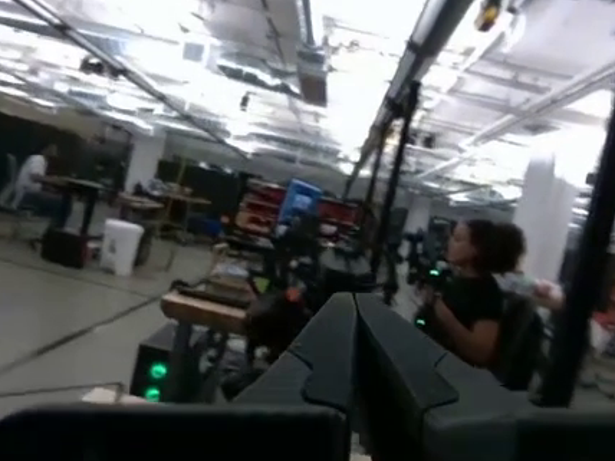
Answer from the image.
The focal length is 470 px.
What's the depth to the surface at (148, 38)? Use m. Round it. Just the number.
5.4
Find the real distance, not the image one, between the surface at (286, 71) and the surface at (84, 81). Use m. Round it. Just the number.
2.4
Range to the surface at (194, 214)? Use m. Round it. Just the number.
5.6
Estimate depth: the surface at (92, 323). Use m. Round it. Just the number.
3.9
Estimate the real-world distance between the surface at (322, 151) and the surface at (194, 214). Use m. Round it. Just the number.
1.7
